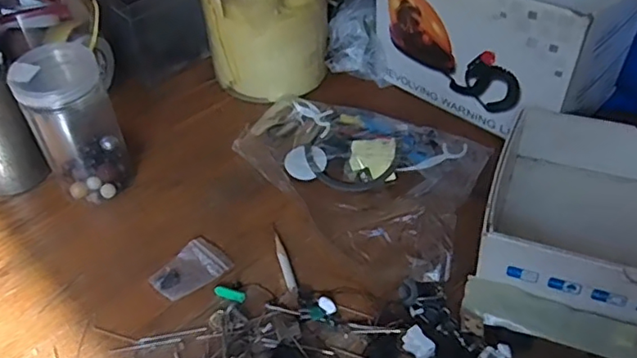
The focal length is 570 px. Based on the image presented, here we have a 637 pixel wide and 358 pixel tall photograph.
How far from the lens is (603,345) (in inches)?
14.92

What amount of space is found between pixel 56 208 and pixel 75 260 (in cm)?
6.4

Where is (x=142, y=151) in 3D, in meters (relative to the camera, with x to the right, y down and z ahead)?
(-0.164, -0.026, 0.532)

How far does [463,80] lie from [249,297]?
0.275 meters

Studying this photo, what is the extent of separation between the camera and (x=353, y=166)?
1.629 feet

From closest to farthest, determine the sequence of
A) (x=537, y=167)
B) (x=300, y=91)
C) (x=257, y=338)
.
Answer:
(x=257, y=338), (x=537, y=167), (x=300, y=91)

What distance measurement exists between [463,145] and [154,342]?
1.032 ft

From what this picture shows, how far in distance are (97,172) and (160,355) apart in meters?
0.182

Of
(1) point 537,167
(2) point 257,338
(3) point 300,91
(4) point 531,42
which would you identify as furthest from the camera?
(3) point 300,91

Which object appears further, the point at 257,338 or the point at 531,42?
the point at 531,42

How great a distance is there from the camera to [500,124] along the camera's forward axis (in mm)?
525

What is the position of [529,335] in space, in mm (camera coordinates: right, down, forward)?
(143, 106, 386)

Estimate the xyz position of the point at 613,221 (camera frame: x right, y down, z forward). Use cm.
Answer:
(24.2, 3.5, 46.8)

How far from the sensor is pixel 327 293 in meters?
0.426

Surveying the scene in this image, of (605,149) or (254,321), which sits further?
(605,149)

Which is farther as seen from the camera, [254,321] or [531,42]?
[531,42]

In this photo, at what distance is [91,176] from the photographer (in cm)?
49.3

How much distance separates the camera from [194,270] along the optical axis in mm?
440

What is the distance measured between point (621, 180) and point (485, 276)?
0.545 feet

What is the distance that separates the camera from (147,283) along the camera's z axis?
0.434 m

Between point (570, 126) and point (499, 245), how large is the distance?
6.05 inches

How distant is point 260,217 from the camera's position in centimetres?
47.7

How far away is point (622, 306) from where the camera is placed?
38.2 centimetres
